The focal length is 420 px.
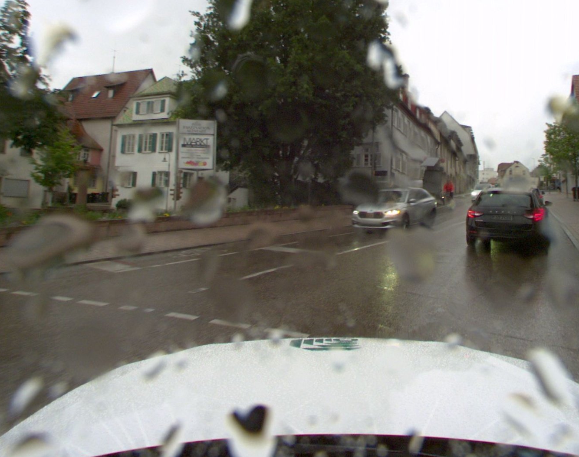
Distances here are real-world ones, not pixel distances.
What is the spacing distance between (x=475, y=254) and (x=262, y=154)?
46.2ft

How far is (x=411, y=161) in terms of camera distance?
33515 millimetres

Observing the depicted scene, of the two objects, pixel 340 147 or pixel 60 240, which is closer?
pixel 60 240

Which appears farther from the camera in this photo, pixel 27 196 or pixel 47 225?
pixel 27 196

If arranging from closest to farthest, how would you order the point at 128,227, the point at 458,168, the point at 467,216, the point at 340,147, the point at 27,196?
the point at 467,216 < the point at 128,227 < the point at 340,147 < the point at 27,196 < the point at 458,168

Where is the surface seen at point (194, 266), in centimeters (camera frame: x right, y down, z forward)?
(-177, 68, 833)

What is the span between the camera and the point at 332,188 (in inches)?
955

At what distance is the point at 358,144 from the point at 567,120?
24.7 metres

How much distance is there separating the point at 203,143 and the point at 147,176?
23016 mm

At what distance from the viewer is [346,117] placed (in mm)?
19241

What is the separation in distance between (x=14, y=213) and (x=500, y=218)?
13.1 meters

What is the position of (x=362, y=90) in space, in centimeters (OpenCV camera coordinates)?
(351, -647, 1920)

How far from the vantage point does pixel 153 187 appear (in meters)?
36.6

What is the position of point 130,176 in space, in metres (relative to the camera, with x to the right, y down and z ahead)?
(-13.93, -4.70, 38.17)

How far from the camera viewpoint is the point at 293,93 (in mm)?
18924

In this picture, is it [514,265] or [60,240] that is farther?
[60,240]

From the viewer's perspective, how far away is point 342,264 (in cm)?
797

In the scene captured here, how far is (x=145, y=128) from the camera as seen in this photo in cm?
3713

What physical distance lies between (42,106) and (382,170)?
20435mm

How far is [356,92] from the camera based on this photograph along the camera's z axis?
739 inches

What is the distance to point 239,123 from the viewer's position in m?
20.5

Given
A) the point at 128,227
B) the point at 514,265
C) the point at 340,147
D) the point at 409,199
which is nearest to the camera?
the point at 514,265

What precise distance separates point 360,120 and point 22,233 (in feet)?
46.6
